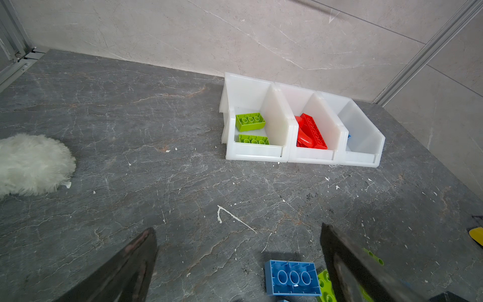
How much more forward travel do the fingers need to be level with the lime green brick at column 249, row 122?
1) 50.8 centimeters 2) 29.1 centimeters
2
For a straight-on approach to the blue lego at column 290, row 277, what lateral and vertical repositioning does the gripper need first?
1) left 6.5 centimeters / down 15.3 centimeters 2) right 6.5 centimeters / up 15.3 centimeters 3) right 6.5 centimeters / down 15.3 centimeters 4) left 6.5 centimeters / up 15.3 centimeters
3
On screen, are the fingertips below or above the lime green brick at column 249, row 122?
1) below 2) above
1
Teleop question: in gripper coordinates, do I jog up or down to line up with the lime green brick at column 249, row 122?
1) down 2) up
1
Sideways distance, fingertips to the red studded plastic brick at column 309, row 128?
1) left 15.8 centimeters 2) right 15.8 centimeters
2
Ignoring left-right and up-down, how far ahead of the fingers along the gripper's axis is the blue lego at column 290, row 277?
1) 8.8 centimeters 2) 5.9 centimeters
2
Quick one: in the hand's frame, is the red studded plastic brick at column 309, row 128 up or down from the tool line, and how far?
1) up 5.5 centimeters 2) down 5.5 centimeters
2
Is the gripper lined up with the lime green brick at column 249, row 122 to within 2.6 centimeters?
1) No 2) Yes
1
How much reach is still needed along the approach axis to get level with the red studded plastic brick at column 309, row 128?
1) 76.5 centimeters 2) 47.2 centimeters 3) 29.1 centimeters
3
